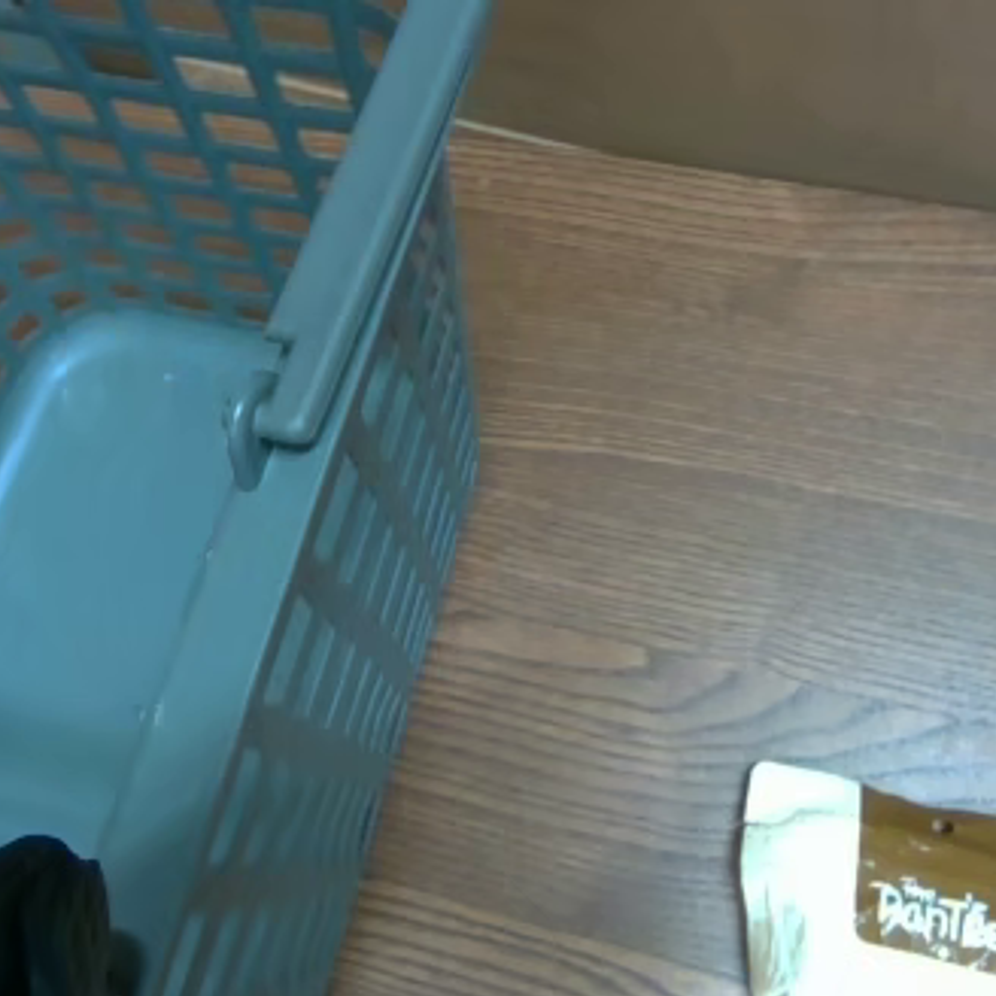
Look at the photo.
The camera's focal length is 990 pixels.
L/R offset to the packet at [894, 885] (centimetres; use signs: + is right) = 12.6
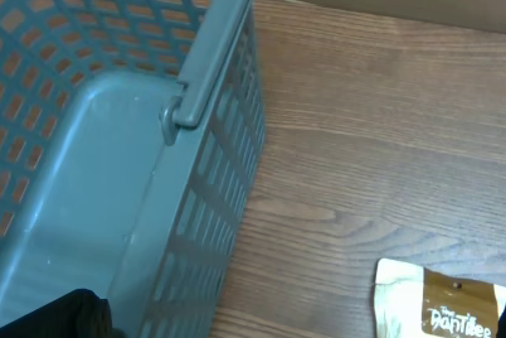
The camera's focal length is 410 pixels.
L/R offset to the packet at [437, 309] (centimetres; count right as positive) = 12.6
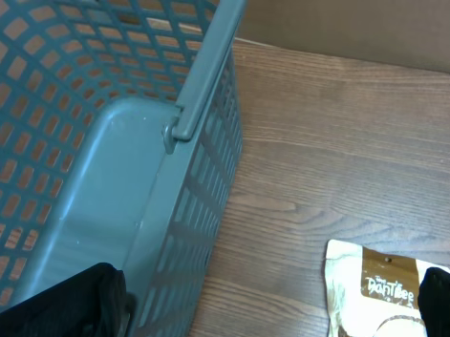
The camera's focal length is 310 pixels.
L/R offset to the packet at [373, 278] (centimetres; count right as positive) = 12.6
